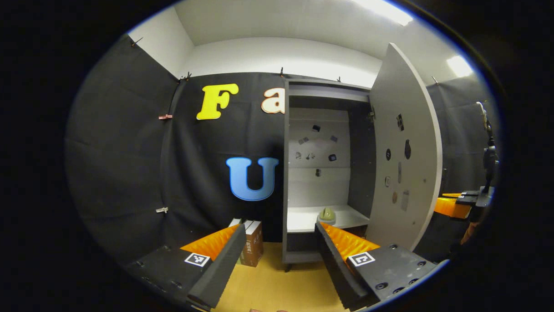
Prompt: How much is the distance from the spot at pixel <190, 141> to the cabinet door at <403, 159>, in cm? Digits only.
Response: 109.7

Prompt: Taking depth into account, what's the distance between the spot at pixel <343, 113> and the spot at pixel <210, 217>, in cm? Digits only.
Response: 115.7

Prompt: what is distance between the spot at pixel <169, 100> and the spot at pixel <244, 139>
(Unit: cm) Digits only.
Response: 69.0

Prompt: depth of the spot at pixel <343, 113>
(Unit: cm) Digits only.
Response: 79.1

Prompt: The spot at pixel <309, 145> vs the cabinet door at <403, 159>: is the first one nearer the camera? (yes/no)
Response: No

